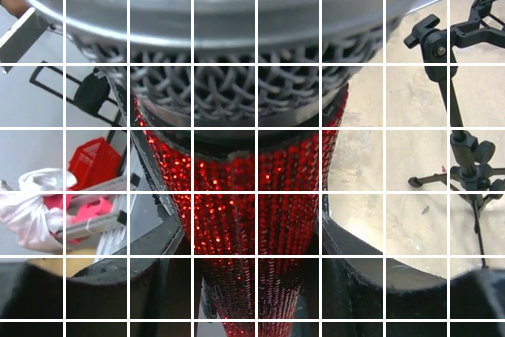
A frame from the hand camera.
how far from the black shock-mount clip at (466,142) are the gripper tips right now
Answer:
26.9 cm
